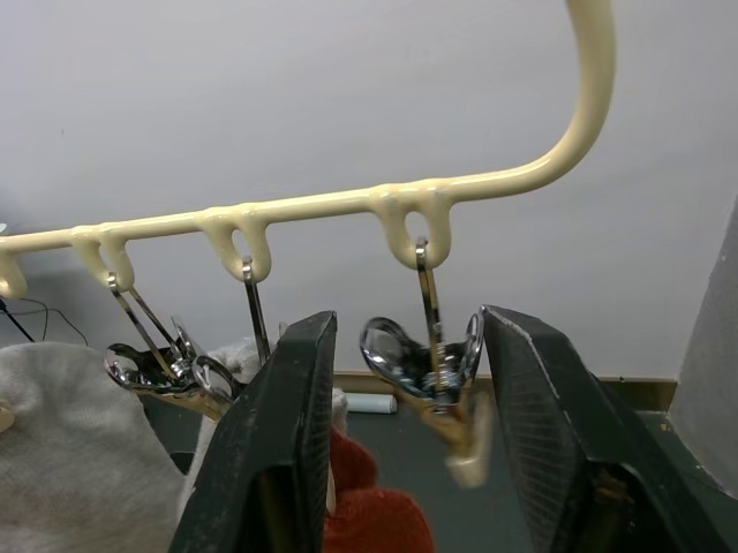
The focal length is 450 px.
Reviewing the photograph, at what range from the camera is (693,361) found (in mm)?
894

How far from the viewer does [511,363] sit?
3.46 inches

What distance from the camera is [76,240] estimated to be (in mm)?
148

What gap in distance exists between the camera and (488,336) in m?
0.103

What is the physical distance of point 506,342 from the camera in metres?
0.090

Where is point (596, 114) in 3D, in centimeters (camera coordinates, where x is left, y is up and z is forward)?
(-4.7, 3.3, 9.4)

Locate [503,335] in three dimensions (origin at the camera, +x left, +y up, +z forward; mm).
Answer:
(-27, -13, 92)

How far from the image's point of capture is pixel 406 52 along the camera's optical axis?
2.373 ft

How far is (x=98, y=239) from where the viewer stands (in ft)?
0.477

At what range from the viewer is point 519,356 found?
0.272 ft

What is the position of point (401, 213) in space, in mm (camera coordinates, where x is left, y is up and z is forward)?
(-8, 15, 119)

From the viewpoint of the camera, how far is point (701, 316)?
0.851 m
